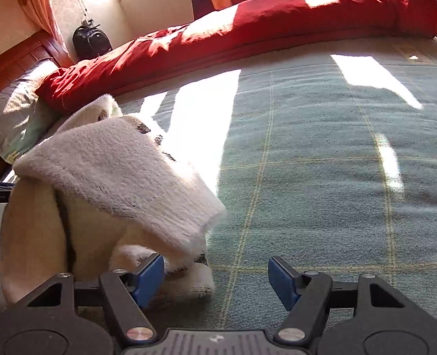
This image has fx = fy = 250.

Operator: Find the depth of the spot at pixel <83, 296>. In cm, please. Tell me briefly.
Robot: Somewhere near 7.3 cm.
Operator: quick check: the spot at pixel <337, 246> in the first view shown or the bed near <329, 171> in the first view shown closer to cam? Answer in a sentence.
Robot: The spot at pixel <337, 246> in the first view shown is nearer the lens.
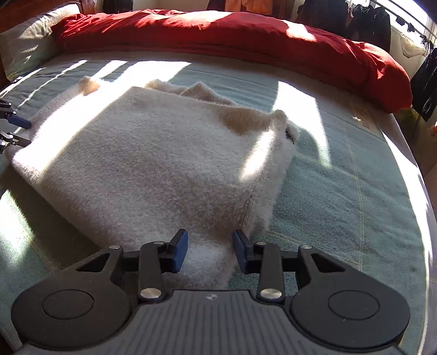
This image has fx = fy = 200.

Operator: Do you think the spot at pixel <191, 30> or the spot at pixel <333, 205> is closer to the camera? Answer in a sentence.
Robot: The spot at pixel <333, 205> is closer to the camera.
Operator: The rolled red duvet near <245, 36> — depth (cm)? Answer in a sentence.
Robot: That's 50.3 cm.
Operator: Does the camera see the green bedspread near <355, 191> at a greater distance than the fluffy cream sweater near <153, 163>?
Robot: Yes.
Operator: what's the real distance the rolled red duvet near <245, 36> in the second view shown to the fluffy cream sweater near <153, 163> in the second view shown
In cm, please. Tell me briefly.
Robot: About 56.5 cm.
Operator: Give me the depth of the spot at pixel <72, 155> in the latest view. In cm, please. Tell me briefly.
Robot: 21.0 cm.
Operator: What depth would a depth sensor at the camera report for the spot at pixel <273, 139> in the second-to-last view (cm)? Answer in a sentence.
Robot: The depth is 38.3 cm.
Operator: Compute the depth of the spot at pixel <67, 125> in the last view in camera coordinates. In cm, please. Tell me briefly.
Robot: Looks like 25.2 cm.
